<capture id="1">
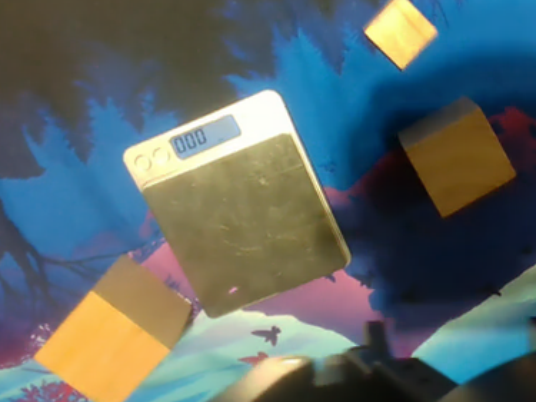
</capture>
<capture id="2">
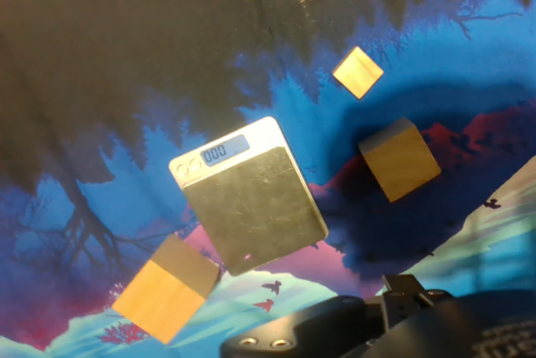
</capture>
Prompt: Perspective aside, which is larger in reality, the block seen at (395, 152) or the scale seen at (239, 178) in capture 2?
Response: The scale

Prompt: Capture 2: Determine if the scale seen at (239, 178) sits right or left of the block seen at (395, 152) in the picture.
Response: Left

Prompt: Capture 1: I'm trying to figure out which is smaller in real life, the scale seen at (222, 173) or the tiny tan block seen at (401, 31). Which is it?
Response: The tiny tan block

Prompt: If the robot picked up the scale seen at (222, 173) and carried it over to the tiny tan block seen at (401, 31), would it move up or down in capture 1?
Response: Up

